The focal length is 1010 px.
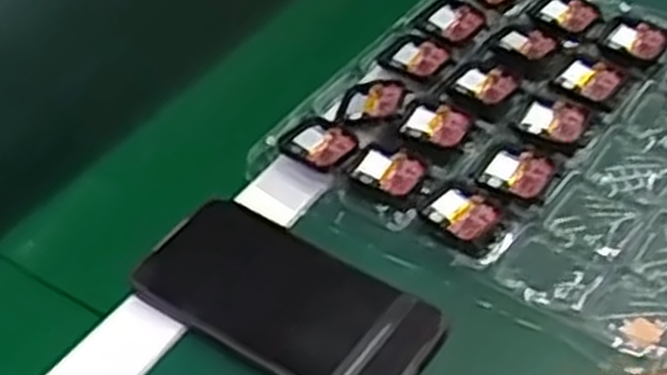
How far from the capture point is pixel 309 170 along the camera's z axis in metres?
0.60

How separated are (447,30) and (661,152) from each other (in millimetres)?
170

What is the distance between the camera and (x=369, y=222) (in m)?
0.57

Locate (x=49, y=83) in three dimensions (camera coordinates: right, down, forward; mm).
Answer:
(-547, -200, 2024)

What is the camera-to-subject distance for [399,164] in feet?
1.93

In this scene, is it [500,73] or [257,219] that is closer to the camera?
[257,219]

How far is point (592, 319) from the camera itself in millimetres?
506

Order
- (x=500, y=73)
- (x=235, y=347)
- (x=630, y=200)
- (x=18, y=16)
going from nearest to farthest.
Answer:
(x=235, y=347)
(x=630, y=200)
(x=500, y=73)
(x=18, y=16)

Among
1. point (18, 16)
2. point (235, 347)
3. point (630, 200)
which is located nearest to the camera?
point (235, 347)

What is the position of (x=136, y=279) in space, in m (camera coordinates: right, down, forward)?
(-0.105, 0.049, 0.548)

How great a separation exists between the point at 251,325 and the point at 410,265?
0.10 m

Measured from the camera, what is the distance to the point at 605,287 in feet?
1.73

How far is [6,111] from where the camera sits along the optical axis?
2.02m

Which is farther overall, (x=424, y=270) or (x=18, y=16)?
(x=18, y=16)

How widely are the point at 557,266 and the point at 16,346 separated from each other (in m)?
0.30

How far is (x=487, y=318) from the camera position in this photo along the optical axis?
0.52 meters

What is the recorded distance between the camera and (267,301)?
0.53 m

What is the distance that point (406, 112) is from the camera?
0.62 meters

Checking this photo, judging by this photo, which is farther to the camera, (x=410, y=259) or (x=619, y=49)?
(x=619, y=49)

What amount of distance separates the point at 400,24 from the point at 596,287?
247 millimetres

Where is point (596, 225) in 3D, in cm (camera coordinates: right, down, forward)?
(14.9, 2.1, 56.0)

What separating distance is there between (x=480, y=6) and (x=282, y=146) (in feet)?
0.59
